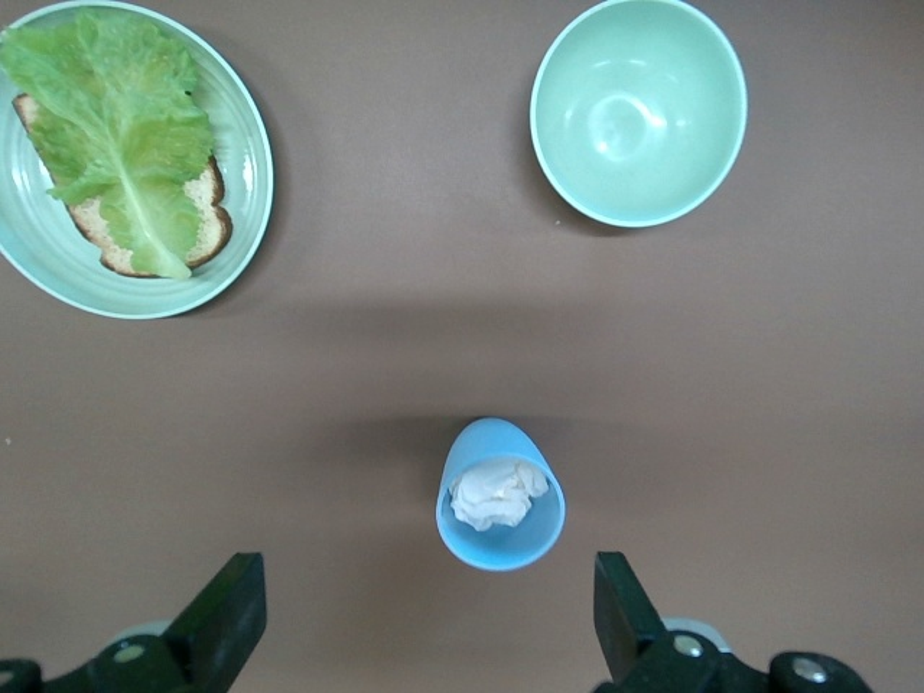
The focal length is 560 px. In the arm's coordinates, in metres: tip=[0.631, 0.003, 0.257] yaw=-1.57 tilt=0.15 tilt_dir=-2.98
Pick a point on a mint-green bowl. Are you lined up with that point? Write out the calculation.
Mint-green bowl: at (640, 93)
Where the gripper would land: (444, 352)
Offset right in the picture ≈ 0.137 m
Offset up in the picture ≈ 0.179 m
Picture right, in the arm's axes = (cos(yaw), sin(yaw)) = (cos(-1.57), sin(-1.57)) = (0.001, -1.000)
Picture up, in the arm's axes = (-sin(yaw), cos(yaw)) = (1.000, 0.001)
Move = offset right × picture right + offset up × picture up = 0.137 × (0.001, -1.000) + 0.179 × (1.000, 0.001) = (0.179, -0.137) m
New position = tip + move = (0.631, 0.003) + (0.179, -0.137) = (0.810, -0.134) m
Length of the move = √(0.179² + (-0.137)²) = 0.225 m
Lined up (within 0.02 m)? 0.225 ≥ 0.02, so no
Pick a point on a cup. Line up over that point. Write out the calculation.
Cup: at (501, 547)
Where the gripper would land: (444, 352)
Offset right in the picture ≈ 0.037 m
Offset up in the picture ≈ -0.116 m
Picture right, in the arm's axes = (cos(yaw), sin(yaw)) = (cos(-1.57), sin(-1.57)) = (0.001, -1.000)
Picture up, in the arm's axes = (-sin(yaw), cos(yaw)) = (1.000, 0.001)
Move = offset right × picture right + offset up × picture up = 0.037 × (0.001, -1.000) + (-0.116) × (1.000, 0.001) = (-0.116, -0.037) m
New position = tip + move = (0.631, 0.003) + (-0.116, -0.037) = (0.515, -0.034) m
Length of the move = √((-0.116)² + (-0.037)²) = 0.122 m
Lined up before the move (within 0.02 m)? 0.122 ≥ 0.02, so no
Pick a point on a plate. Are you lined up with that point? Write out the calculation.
Plate: at (44, 244)
Where the gripper would land: (444, 352)
Offset right in the picture ≈ -0.273 m
Offset up in the picture ≈ 0.086 m
Picture right, in the arm's axes = (cos(yaw), sin(yaw)) = (cos(-1.57), sin(-1.57)) = (0.001, -1.000)
Picture up, in the arm's axes = (-sin(yaw), cos(yaw)) = (1.000, 0.001)
Move = offset right × picture right + offset up × picture up = -0.273 × (0.001, -1.000) + 0.086 × (1.000, 0.001) = (0.086, 0.273) m
New position = tip + move = (0.631, 0.003) + (0.086, 0.273) = (0.717, 0.276) m
Length of the move = √(0.086² + 0.273²) = 0.286 m
Lined up (within 0.02 m)? 0.286 ≥ 0.02, so no
